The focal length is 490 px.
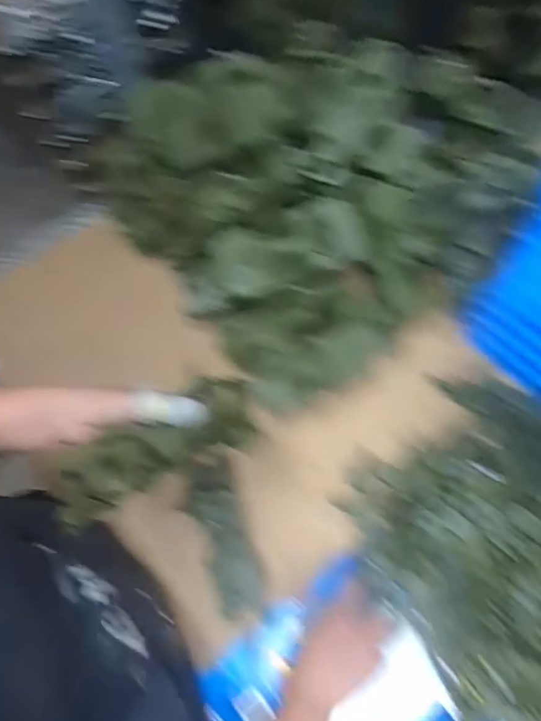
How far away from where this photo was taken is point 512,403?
0.57m

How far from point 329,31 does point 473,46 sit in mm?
217

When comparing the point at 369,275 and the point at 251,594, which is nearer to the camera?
the point at 251,594

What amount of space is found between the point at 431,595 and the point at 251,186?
0.49 meters

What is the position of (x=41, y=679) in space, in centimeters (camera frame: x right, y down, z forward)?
(-10.4, 14.5, 22.0)

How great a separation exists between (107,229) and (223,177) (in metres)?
0.23

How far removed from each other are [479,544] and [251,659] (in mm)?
257

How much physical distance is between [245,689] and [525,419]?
415 millimetres

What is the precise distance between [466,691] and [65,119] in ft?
4.97

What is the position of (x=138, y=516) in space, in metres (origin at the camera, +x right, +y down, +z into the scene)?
(-0.147, 0.174, 0.544)

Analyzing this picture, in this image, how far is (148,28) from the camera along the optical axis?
1235 mm

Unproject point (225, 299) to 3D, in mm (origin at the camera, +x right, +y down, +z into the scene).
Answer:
(-57, -75, 619)

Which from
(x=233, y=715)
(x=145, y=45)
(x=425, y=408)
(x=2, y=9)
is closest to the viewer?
(x=233, y=715)

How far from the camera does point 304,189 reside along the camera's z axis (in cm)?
63.8

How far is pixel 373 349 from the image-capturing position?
0.61 metres

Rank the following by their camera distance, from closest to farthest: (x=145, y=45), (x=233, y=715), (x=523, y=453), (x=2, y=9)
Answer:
(x=233, y=715) → (x=523, y=453) → (x=2, y=9) → (x=145, y=45)

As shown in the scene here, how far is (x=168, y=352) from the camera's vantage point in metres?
0.81

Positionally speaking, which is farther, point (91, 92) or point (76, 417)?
point (91, 92)

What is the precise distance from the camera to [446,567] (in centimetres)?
49.4

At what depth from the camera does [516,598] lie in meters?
0.46

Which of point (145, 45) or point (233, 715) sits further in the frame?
point (145, 45)

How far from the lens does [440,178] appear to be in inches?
28.13

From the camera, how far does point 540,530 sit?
476 millimetres
